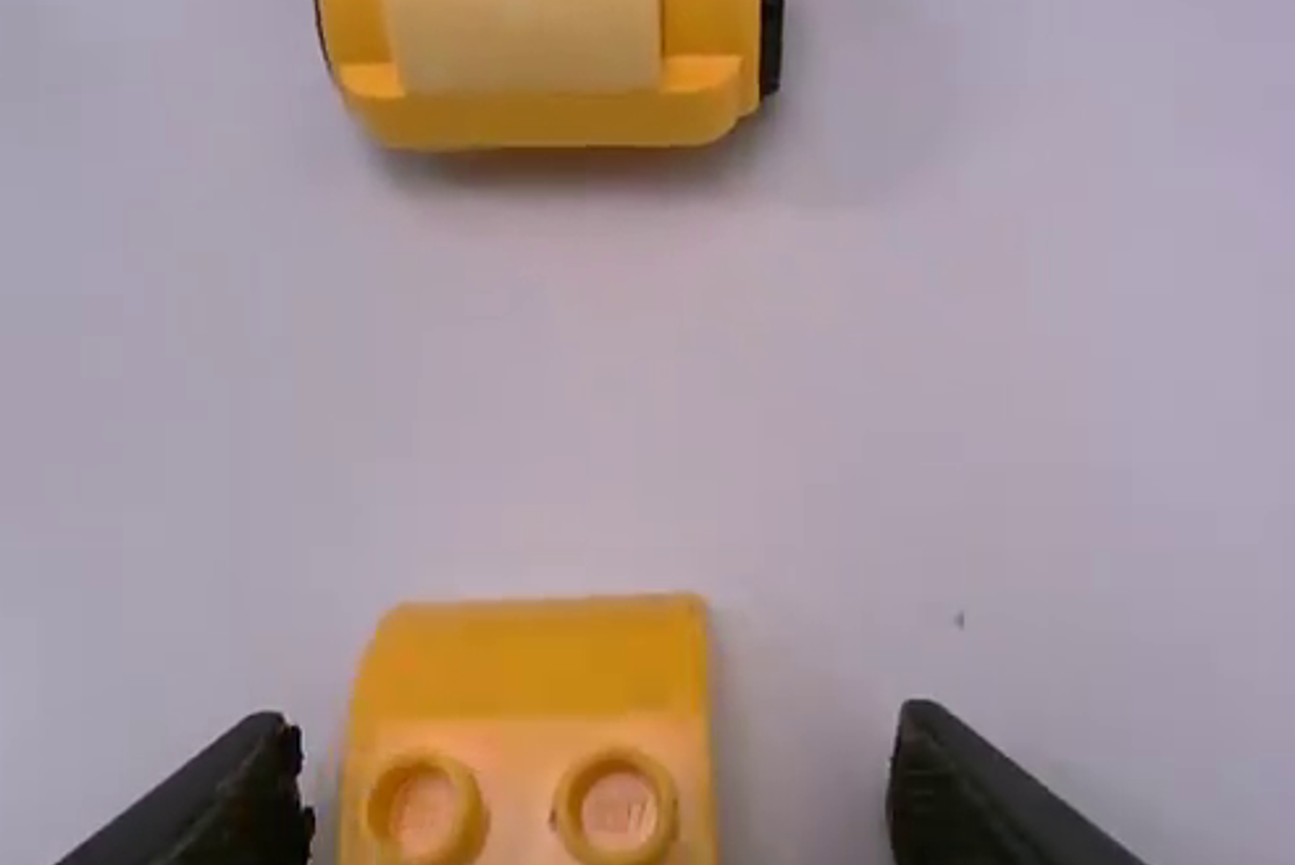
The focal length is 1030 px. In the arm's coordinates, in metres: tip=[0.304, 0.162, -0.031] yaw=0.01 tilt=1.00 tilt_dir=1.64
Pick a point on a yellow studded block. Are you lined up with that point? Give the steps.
Yellow studded block: at (529, 863)
Where the gripper would land if lowered vertically: (596, 768)
Offset right in the picture ≈ -0.005 m
Offset up in the picture ≈ -0.009 m
Picture right, in the arm's axes = (cos(yaw), sin(yaw)) = (cos(0.01), sin(0.01)) = (1.000, 0.010)
Picture up, in the arm's axes = (-sin(yaw), cos(yaw)) = (-0.010, 1.000)
Move = offset right × picture right + offset up × picture up = -0.005 × (1.000, 0.010) + (-0.009) × (-0.010, 1.000) = (-0.005, -0.009) m
Target = tip + move = (0.304, 0.162) + (-0.005, -0.009) = (0.299, 0.153) m
Length of the move = √((-0.005)² + (-0.009)²) = 0.010 m
Lined up (within 0.02 m)? 0.010 < 0.02, so yes
